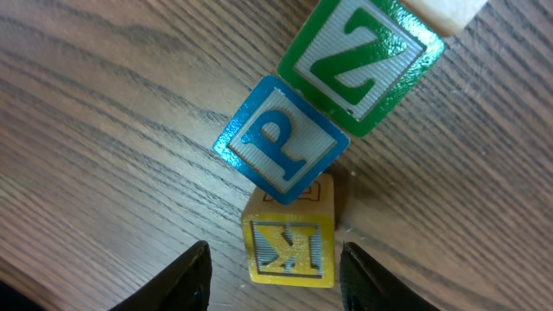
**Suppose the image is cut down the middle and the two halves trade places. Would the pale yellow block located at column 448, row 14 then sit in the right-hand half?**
No.

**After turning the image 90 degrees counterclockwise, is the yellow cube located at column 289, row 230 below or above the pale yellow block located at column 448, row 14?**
Below.

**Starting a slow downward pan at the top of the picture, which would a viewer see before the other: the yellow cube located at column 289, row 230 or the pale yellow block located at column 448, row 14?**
The pale yellow block.

